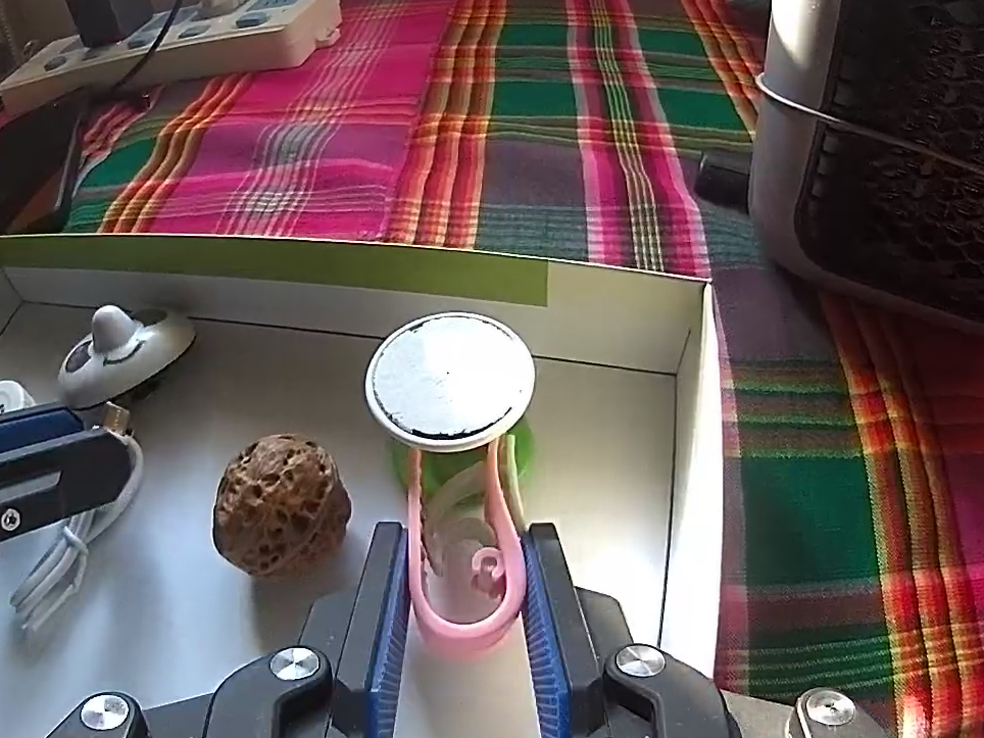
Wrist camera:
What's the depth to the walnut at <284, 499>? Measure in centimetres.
About 12.1 centimetres.
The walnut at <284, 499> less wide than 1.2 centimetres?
No.
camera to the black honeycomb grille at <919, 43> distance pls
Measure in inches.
About 4.0 inches.
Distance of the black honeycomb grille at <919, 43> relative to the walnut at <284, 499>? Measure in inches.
About 7.0 inches.
